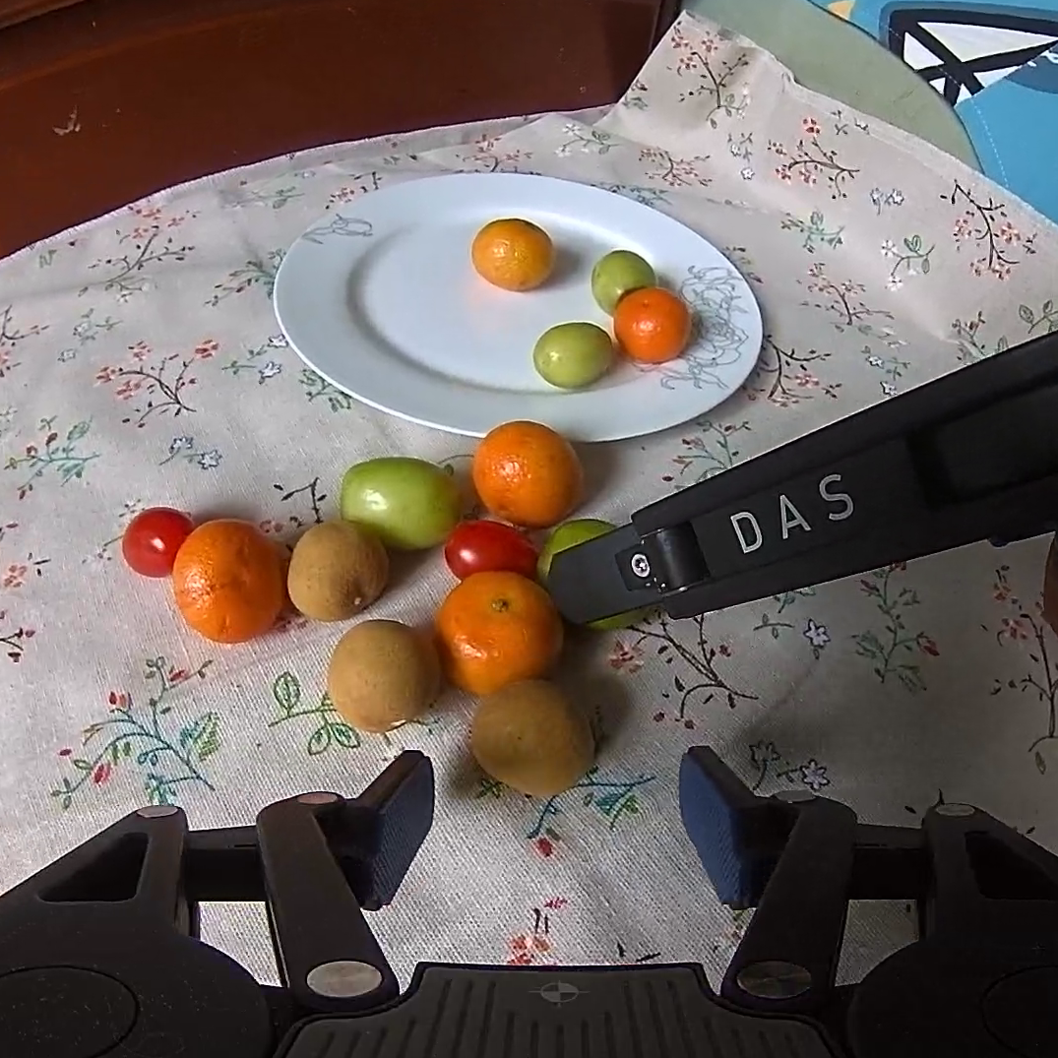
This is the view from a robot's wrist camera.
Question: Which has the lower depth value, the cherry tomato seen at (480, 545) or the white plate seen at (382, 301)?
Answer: cherry tomato

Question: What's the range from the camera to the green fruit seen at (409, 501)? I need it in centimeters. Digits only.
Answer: 20.1

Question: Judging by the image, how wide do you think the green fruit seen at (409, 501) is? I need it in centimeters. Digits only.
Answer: 3.5

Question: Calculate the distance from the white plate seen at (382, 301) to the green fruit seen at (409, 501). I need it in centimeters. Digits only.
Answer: 12.5

